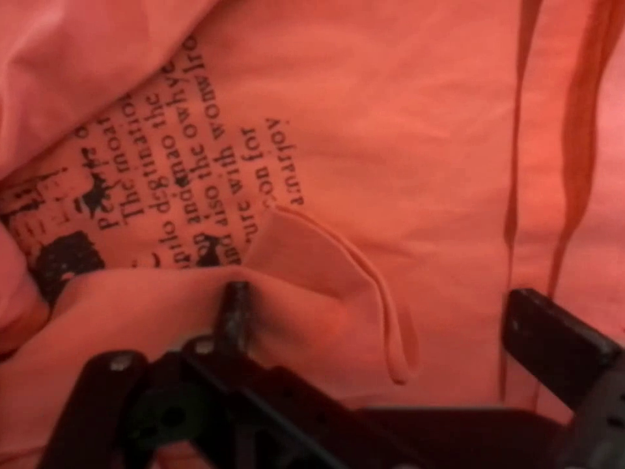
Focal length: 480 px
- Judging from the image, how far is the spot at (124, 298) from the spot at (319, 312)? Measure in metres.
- 0.063 meters.
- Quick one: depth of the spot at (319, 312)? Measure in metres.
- 0.154 meters.
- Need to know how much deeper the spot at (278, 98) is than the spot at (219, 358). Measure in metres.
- 0.043 meters.
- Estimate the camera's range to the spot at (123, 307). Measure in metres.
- 0.150 meters.
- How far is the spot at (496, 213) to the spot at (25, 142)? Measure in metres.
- 0.150 meters.
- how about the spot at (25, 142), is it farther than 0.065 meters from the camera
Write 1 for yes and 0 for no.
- 1
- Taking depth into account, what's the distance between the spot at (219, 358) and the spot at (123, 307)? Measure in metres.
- 0.057 meters.
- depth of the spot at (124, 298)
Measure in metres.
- 0.151 meters.
